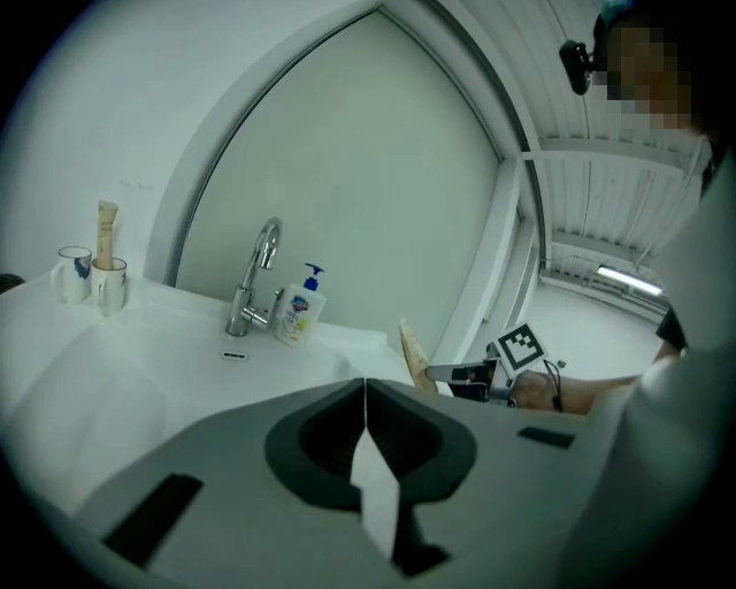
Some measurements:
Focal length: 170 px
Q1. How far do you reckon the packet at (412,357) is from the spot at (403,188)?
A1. 72.4 centimeters

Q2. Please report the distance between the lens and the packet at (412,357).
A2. 30.7 centimeters

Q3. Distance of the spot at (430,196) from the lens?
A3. 81.1 centimeters

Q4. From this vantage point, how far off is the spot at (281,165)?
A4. 43.6 centimeters

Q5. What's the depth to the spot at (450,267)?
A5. 107.8 centimeters

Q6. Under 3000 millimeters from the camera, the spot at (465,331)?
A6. yes

